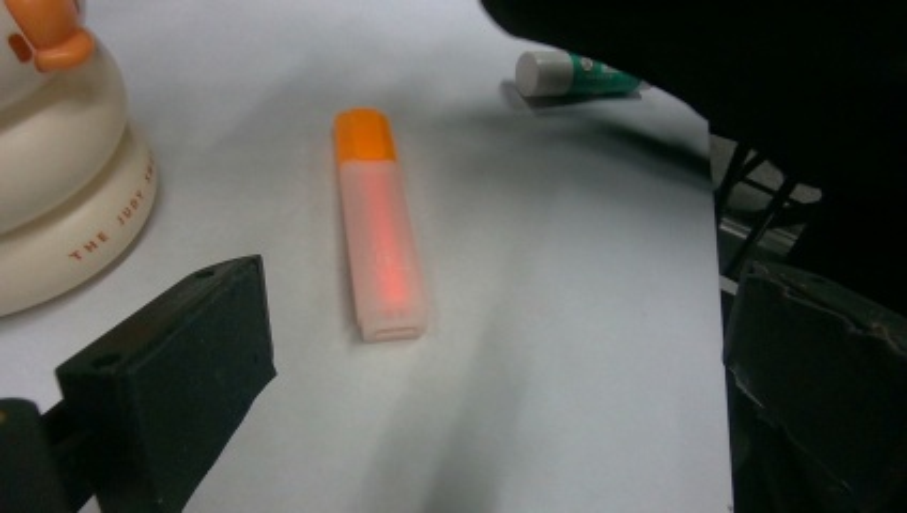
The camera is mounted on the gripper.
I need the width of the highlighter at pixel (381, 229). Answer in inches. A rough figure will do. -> 1 inch
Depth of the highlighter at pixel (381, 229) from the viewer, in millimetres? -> 181 millimetres
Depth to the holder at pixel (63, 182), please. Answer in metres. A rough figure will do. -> 0.13 metres
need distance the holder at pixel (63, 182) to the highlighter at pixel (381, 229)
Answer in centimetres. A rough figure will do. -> 10 centimetres
